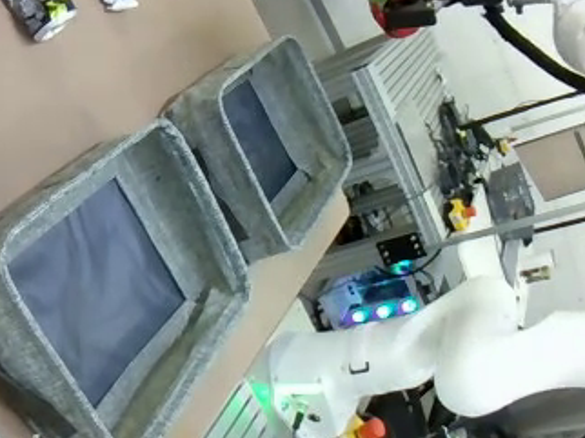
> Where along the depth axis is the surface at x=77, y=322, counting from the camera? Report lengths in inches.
22.7 inches.
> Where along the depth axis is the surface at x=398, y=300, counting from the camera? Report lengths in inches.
105.9 inches.
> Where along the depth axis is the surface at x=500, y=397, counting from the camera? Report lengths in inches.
33.6 inches.
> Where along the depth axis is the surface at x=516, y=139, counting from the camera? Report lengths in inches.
123.3 inches.
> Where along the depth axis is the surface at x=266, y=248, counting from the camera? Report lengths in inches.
31.3 inches.
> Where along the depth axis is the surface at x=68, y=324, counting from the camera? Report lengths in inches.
22.2 inches.
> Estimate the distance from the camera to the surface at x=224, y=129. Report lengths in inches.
28.8 inches.
